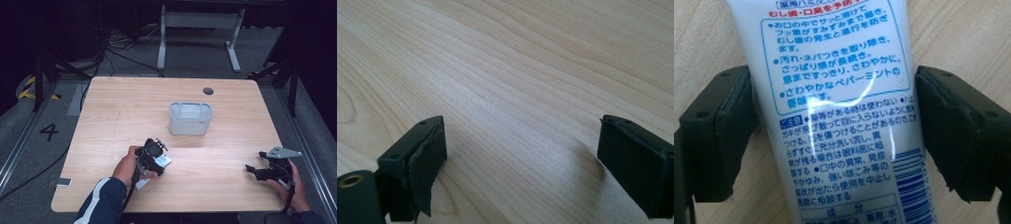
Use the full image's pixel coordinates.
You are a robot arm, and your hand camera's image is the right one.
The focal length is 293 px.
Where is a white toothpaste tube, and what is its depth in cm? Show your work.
Pixel: (833, 69)
Endpoints: (765, 122), (916, 101)
Size in pixels = √((916 - 765)² + (122 - 101)²) = 152 px
Real size ≈ 4.3 cm
Depth = focal length × real size / size in pixels = 293 × 4.3 / 152 = 8.3 cm
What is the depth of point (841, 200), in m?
0.077
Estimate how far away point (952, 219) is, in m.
0.107
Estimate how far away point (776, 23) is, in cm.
9.1
